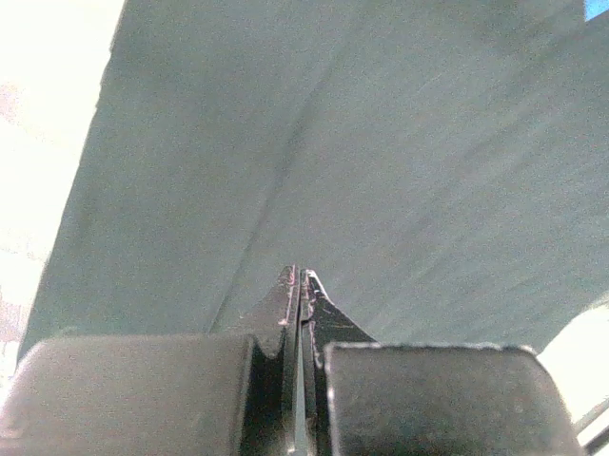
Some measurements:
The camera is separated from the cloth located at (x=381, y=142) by 0.238 metres.
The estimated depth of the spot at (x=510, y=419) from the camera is 0.030 metres.
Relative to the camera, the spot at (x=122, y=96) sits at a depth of 0.234 metres.
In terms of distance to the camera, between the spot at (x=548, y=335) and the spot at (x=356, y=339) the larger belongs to the spot at (x=548, y=335).
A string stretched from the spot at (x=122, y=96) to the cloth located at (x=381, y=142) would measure 0.168 metres.
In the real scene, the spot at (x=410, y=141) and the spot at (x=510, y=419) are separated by 0.225 metres, point to point.
